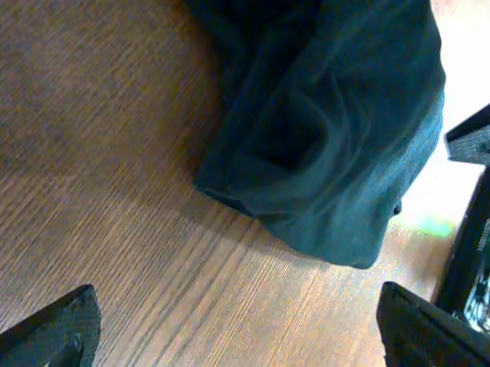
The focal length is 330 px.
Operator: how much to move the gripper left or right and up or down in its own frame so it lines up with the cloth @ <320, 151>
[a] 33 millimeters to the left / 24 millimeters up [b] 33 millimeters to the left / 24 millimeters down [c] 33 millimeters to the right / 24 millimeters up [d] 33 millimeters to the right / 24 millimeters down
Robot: [c]
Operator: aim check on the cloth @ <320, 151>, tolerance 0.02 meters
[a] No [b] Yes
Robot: [a]
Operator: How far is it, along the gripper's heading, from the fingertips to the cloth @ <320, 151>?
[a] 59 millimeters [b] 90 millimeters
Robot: [a]
